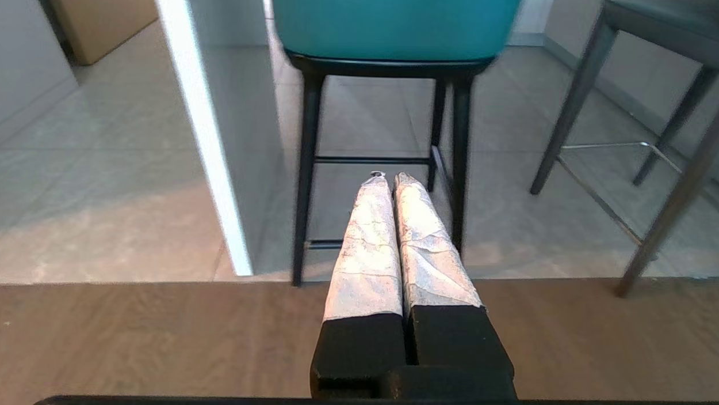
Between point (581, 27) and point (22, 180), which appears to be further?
point (581, 27)

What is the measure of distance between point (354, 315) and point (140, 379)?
86.0 cm

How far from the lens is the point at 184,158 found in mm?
1347

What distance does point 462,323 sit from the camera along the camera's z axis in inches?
3.01

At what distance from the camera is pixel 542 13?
2.265 meters

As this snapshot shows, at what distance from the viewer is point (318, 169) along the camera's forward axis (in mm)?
1311

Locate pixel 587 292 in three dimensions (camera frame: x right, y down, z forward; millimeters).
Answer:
(574, 226, 933)

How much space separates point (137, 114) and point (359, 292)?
71.79 inches

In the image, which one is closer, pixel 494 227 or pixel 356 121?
pixel 494 227

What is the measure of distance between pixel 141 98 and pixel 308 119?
1.403 metres

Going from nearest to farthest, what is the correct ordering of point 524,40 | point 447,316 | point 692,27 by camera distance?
point 447,316, point 692,27, point 524,40

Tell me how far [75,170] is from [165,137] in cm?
31.8

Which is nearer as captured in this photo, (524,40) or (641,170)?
(641,170)

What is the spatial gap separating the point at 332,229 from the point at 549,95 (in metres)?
1.401

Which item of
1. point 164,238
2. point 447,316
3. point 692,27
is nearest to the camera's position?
point 447,316

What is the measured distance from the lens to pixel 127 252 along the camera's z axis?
0.987 m

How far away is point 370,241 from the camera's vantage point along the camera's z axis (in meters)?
0.098

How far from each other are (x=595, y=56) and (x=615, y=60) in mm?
1073

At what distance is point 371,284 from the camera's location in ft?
0.281

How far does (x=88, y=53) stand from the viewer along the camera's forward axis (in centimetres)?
196.1

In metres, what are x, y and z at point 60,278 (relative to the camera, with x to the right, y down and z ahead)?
(-0.744, 0.189, 0.916)

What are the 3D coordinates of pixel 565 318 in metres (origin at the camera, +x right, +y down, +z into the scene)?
(0.486, 0.274, 0.873)

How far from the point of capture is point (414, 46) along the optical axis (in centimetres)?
55.8
